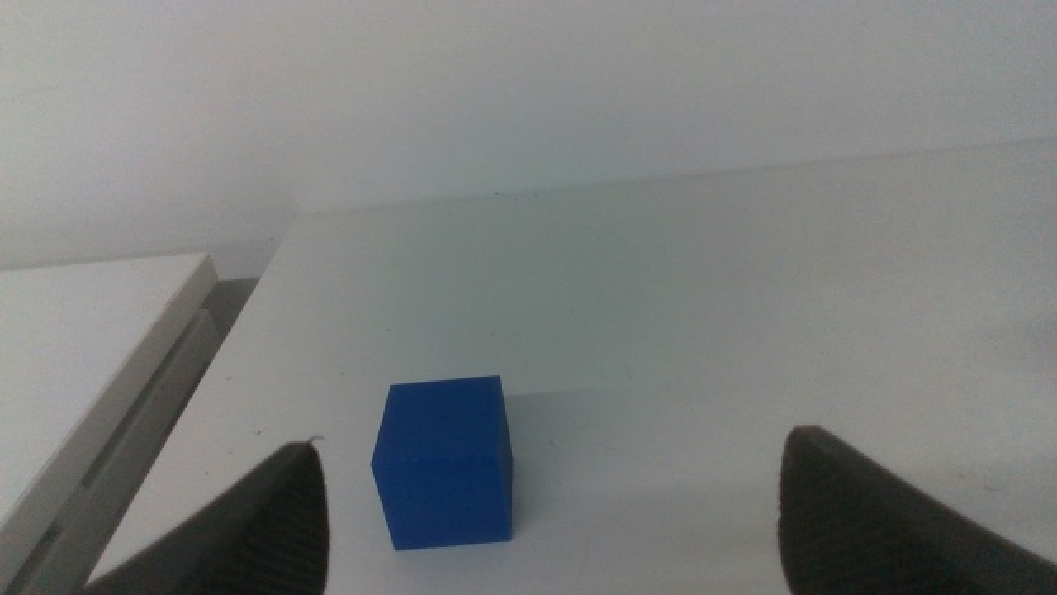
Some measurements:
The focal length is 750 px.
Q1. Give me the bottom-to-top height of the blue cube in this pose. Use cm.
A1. 5 cm.

